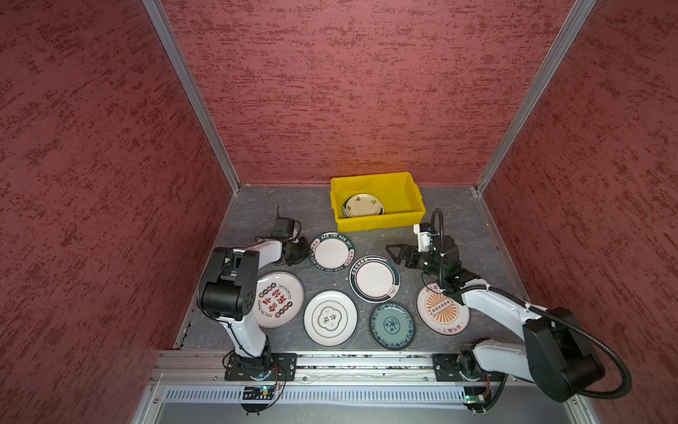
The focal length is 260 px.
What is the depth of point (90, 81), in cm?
56.3
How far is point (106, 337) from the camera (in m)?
0.595
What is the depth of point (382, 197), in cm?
119.0
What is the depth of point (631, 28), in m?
0.622
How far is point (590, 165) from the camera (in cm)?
72.1
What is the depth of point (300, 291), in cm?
88.8
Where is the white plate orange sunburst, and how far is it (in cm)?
(446, 315), 85.4 cm
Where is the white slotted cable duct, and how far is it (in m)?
(323, 394), 0.711 m
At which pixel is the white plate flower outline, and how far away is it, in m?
(330, 316), 0.844 m
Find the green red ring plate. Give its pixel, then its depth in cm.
(374, 279), 93.4 cm
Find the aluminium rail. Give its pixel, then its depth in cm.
(174, 366), 76.2 cm
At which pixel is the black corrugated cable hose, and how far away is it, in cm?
(530, 307), 47.8 cm
